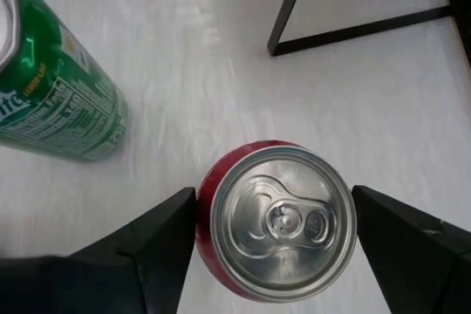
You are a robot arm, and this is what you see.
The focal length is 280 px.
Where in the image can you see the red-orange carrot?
The camera can't see the red-orange carrot from here.

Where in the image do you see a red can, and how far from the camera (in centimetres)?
x=282, y=221, 9.4 cm

